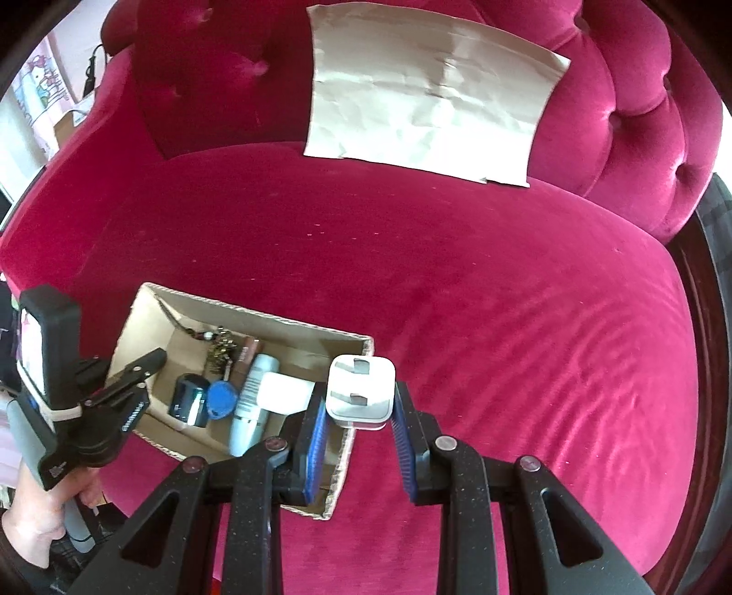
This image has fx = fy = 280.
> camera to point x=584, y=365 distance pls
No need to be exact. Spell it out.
twenty-two centimetres
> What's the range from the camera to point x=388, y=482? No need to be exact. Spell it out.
nineteen centimetres
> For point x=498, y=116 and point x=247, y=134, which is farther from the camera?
point x=247, y=134
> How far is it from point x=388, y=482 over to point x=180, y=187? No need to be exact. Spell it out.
forty-seven centimetres
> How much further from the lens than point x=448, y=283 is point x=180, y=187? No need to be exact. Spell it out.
eight centimetres
